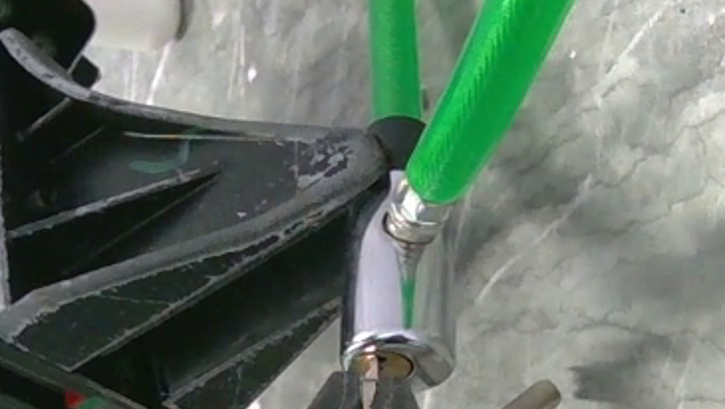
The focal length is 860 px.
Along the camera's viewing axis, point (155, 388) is 19.9 cm out.
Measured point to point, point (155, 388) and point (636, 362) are 10.8 cm apart.
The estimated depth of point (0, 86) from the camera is 21.9 cm.
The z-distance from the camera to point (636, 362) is 16.7 cm.
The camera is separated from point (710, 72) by 15.8 cm.
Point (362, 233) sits 16.8 cm from the camera.
